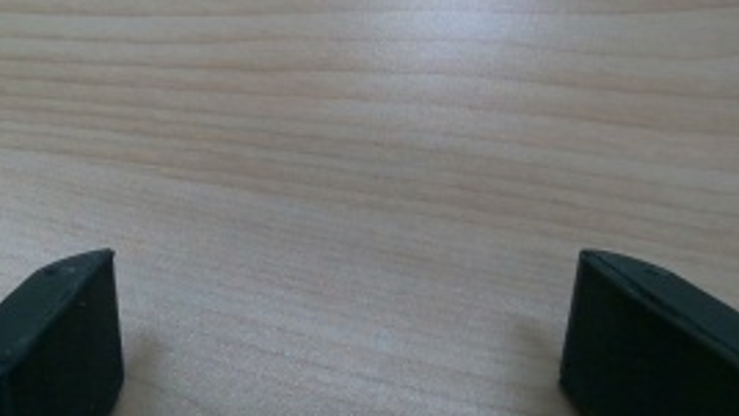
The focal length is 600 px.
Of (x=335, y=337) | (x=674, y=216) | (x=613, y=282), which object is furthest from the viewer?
(x=674, y=216)

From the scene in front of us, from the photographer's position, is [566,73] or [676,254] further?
[566,73]

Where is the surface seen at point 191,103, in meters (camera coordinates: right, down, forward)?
(-0.040, -0.023, 0.131)

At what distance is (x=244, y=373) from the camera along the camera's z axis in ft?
0.327

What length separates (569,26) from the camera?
0.510 feet

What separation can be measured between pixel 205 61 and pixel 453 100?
0.188 ft

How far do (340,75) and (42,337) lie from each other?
0.094 m

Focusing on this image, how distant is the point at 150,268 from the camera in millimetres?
108

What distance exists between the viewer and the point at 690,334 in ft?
0.229

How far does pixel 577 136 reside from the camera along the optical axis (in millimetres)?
136

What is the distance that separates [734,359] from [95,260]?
76mm

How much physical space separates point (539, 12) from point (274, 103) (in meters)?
0.071

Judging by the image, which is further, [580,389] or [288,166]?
[288,166]

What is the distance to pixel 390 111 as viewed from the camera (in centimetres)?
13.5

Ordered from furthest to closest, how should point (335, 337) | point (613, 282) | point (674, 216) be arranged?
1. point (674, 216)
2. point (335, 337)
3. point (613, 282)

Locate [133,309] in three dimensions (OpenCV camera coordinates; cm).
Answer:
(-4.3, 1.8, 10.3)

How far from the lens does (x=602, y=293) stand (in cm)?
8.4

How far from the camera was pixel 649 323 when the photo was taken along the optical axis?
76 millimetres

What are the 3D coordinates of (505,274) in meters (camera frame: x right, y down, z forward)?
(0.025, 0.013, 0.116)

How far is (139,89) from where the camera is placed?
132mm

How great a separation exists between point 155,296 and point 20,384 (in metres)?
0.049
